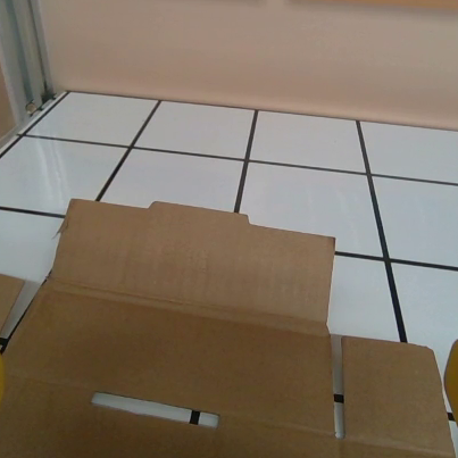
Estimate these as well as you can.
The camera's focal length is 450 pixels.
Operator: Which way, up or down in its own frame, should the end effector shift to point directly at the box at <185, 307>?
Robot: Down.
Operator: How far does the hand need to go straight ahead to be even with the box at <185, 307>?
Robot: 124 millimeters.
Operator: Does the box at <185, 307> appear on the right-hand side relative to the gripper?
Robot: no
